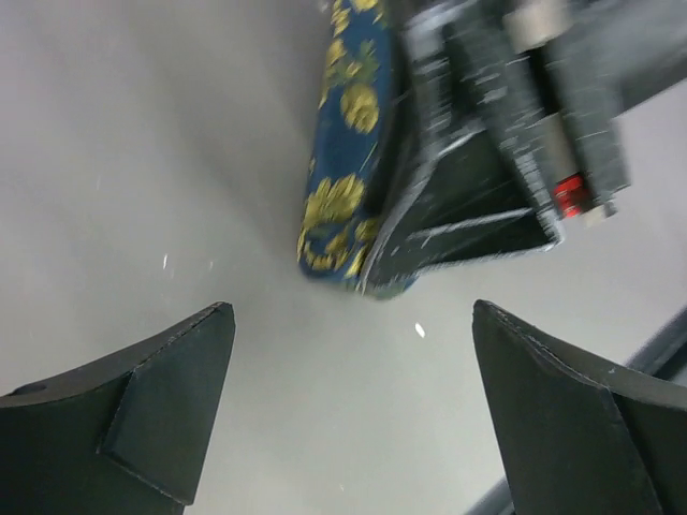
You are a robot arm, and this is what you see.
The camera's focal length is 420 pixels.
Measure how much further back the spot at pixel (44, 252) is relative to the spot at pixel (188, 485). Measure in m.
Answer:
About 0.075 meters.
